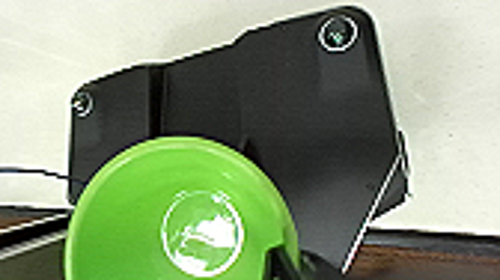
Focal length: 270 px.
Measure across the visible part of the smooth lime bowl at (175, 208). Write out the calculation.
Physical size ≈ 12.1 cm
Endpoints: (75, 208), (287, 208)
Size in pixels = 287 - 75 = 212 px
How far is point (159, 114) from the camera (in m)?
0.554
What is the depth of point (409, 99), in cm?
62.5
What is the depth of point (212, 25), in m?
0.816
